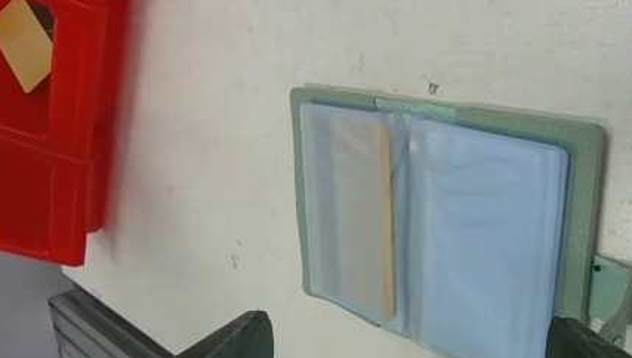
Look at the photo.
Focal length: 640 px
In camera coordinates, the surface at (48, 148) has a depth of 47.9 centimetres.
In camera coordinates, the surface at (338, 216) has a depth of 29.7 centimetres.
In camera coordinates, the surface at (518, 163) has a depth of 20.7 centimetres.
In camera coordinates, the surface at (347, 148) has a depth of 28.1 centimetres.
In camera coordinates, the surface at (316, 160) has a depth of 30.0 centimetres.
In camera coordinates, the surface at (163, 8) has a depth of 40.9 centimetres.
